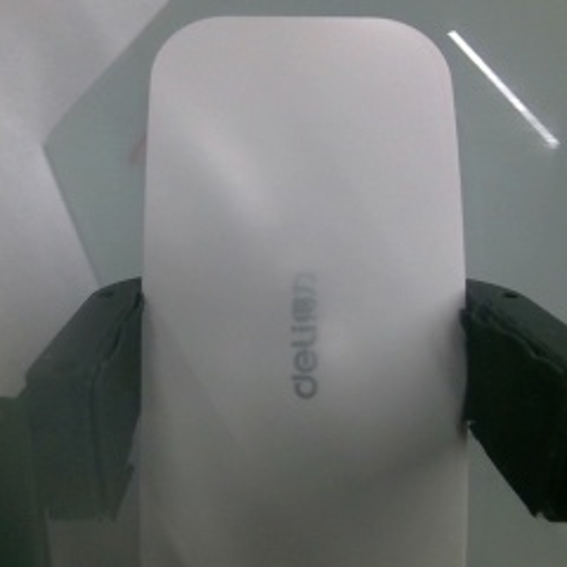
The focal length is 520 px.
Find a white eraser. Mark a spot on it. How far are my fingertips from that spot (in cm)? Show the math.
Where the fingertips would meet: pixel (294, 313), depth: about 11.2 cm
White eraser: pixel (305, 459), depth: about 7.6 cm
Forward = object depth - fingertip depth = 7.6 - 11.2 = -3.6 cm
Right of the fingertips: about -0.1 cm
Down from the fingertips: about 2.0 cm
Total distance = sqrt(forward^2 + right^2 + down^2) = sqrt((-3.6)^2 + (-0.1)^2 + 2.0^2) = 4.1 cm
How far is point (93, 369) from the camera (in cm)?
6.4
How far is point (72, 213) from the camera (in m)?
0.182
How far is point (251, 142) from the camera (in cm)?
9.5
